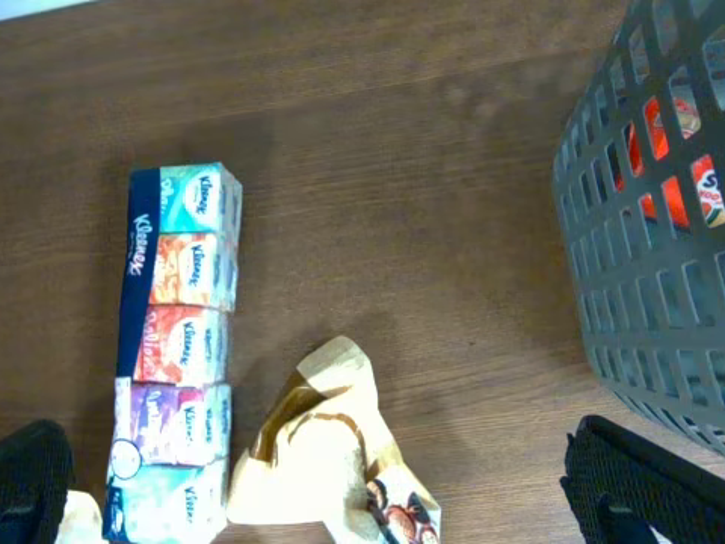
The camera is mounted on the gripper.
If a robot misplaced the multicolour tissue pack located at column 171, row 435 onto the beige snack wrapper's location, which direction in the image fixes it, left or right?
Left
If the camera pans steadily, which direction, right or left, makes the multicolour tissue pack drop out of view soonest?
Right
